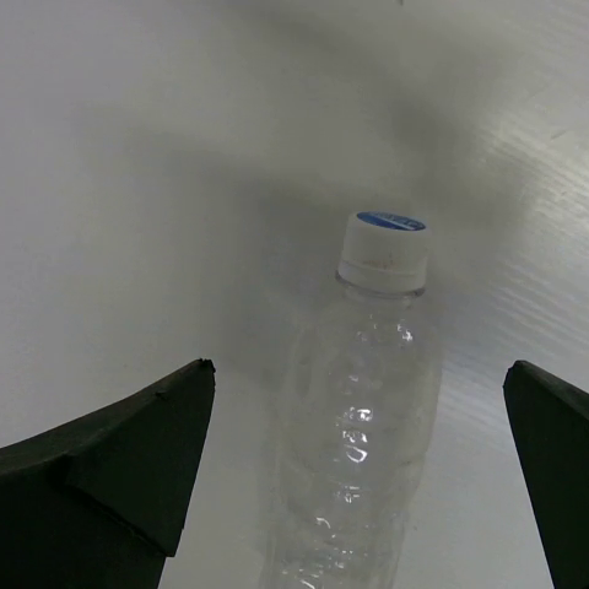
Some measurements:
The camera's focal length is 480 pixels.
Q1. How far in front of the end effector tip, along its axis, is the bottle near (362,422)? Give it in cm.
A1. Approximately 2.8 centimeters.

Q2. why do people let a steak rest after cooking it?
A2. resting helps the meat hold on to its juices when you cut it.

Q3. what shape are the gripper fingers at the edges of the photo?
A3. pointed, roughly triangular

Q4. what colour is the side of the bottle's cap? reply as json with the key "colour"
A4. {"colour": "white"}

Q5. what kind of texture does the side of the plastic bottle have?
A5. ridged, with shiny highlights

